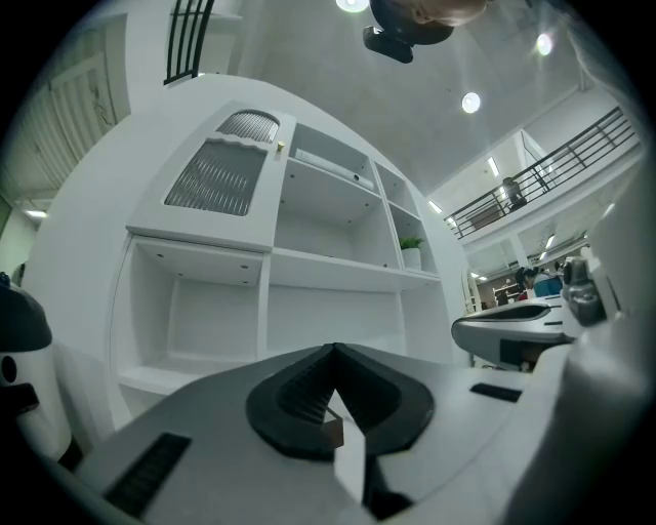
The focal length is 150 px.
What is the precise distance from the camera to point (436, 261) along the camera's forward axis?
2.088ft

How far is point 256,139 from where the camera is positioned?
0.360 metres

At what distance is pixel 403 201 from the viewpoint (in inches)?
32.01

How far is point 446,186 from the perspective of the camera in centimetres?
369.7

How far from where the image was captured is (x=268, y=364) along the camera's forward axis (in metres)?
0.075

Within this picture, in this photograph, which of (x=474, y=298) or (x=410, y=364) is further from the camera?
(x=474, y=298)

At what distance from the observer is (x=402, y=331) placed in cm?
71.8

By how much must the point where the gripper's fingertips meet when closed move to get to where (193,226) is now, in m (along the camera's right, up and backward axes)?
(-0.252, 0.125, -0.107)

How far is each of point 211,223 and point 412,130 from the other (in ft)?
14.698

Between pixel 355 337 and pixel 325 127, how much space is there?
168.8 cm

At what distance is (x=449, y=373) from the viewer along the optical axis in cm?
5.2

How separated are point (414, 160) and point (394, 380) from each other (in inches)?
194.17

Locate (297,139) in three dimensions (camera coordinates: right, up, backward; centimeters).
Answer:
(-15.1, 57.4, -57.9)

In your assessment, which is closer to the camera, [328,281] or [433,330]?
[328,281]

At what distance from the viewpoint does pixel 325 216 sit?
0.672 m

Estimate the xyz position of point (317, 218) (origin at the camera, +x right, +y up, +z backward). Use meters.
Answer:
(-0.063, 0.216, -0.680)

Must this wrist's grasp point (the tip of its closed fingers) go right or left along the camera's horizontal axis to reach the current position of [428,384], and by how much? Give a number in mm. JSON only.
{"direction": "right", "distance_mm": 33}

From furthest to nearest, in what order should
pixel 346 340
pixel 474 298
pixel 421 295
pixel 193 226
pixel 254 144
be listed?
pixel 474 298 → pixel 421 295 → pixel 346 340 → pixel 254 144 → pixel 193 226

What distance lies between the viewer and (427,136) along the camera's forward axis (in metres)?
2.728

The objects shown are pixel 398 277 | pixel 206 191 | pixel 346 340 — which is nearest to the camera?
pixel 206 191

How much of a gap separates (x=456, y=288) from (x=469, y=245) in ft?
8.576

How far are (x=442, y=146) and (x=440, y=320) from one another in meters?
4.630

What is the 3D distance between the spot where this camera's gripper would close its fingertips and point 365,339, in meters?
0.566

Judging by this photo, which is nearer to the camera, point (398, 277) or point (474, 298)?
point (398, 277)

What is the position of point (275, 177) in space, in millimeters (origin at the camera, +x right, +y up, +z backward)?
(-138, 220, -341)

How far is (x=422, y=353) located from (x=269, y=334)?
0.681 metres

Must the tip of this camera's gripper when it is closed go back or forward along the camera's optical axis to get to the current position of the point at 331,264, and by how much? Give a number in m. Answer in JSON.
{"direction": "forward", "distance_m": 0.248}
